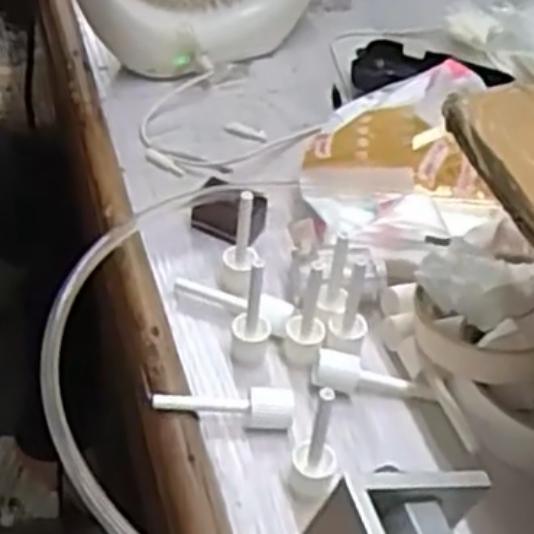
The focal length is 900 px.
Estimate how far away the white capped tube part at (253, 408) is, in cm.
41.9
